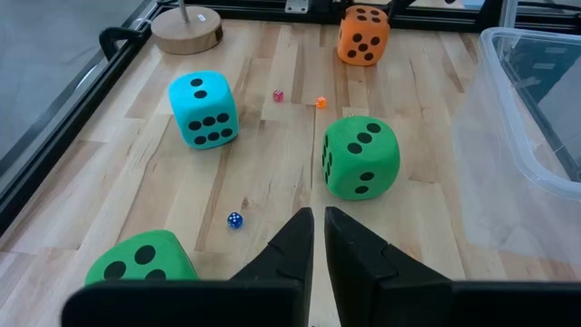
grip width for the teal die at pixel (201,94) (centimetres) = 7.8
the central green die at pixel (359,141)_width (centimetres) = 9.0
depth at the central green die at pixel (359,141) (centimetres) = 33.8
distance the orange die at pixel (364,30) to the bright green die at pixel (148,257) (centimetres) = 47.8
